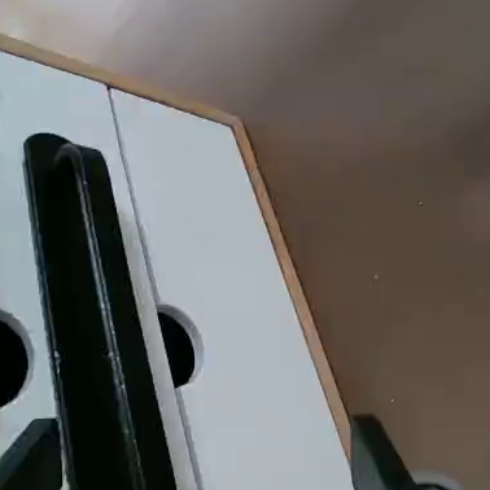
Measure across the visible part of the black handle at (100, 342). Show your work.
Real size ~ 3.8 cm
Opposite edges: (49, 352), (143, 335)
Apparent size = sqrt((143 - 49)**2 + (352 - 335)**2) = 96 px
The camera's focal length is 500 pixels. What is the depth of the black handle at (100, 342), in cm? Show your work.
Depth = focal length * real size / apparent size = 500 * 3.8 / 96 = 19.8 cm
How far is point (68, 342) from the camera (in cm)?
19.7
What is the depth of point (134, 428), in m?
0.173
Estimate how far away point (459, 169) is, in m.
0.259
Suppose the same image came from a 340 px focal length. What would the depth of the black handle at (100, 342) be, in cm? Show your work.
Depth = focal length * real size / apparent size = 340 * 3.8 / 96 = 13.5 cm
